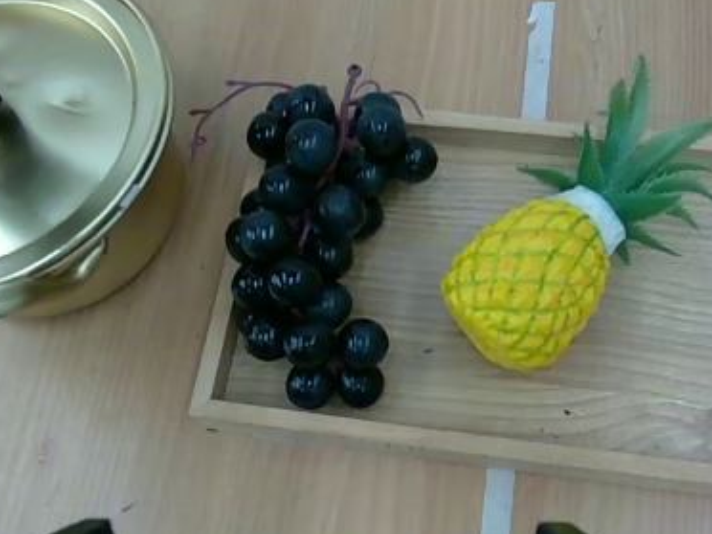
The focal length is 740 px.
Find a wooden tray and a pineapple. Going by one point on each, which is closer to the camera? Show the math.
Wooden tray: pixel (697, 385), depth ≈ 31.6 cm
Pineapple: pixel (527, 284), depth ≈ 27.4 cm
Compare the depths: 27.4 < 31.6
Closer: pineapple
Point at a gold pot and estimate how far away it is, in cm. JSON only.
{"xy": [33, 217], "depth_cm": 29.2}
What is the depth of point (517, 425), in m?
0.317
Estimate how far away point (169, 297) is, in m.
0.357
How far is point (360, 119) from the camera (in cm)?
31.1
